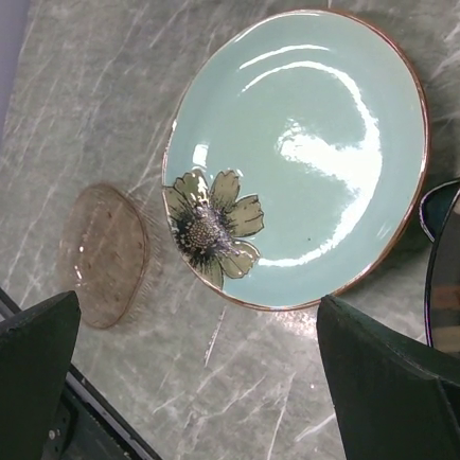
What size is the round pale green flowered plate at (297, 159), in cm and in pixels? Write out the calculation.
True span ~ 19.3 cm
Edges: (227, 296), (363, 23)
Span in pixels = sqrt((363 - 227)**2 + (296 - 23)**2) = 305 px
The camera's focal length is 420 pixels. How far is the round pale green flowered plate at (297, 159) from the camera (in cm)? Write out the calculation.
Depth = focal length * true span / span in pixels = 420 * 19.3 / 305 = 26.6 cm
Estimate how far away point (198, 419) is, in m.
0.363
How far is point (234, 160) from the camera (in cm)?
31.7
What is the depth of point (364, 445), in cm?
10.2
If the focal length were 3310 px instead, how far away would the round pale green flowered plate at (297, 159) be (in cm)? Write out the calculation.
Depth = focal length * true span / span in pixels = 3310 * 19.3 / 305 = 209.5 cm
